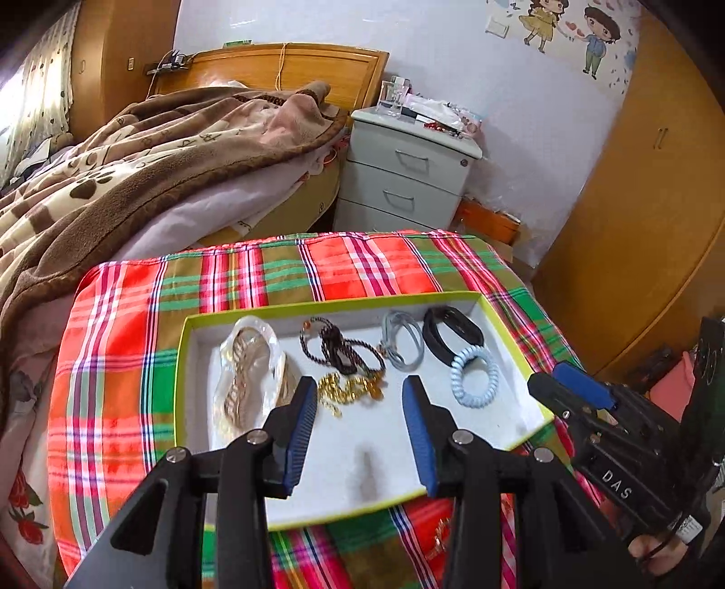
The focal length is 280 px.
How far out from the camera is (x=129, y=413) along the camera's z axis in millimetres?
147

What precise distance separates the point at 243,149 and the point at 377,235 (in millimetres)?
384

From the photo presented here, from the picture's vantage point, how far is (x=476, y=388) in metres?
0.230

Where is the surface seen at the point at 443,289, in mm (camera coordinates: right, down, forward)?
(97, -25, 305)

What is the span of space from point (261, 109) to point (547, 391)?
3.415 feet

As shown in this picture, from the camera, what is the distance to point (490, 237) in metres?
1.044

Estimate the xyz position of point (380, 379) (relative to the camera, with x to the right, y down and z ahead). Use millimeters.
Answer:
(18, 54, 217)

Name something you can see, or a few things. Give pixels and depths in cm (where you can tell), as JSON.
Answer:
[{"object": "brown blanket", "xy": [136, 163]}, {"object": "wooden wardrobe", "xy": [644, 190]}, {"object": "gold chain", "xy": [349, 391]}, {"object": "pale blue spiral tie", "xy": [474, 376]}, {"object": "black wristband", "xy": [451, 333], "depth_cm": 26.7}, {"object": "dark bead bracelet", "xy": [338, 349]}]

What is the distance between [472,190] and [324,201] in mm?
586

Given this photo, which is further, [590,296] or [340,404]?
[590,296]

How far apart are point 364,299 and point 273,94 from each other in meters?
0.971

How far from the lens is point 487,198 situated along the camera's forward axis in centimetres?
97.0

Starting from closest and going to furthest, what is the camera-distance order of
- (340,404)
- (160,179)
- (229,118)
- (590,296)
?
(340,404)
(160,179)
(229,118)
(590,296)

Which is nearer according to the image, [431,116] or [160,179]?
[160,179]

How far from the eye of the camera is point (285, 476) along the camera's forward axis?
6.6cm

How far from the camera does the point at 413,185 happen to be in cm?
79.0

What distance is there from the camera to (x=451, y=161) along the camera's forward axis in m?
0.704

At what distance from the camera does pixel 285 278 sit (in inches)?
10.16
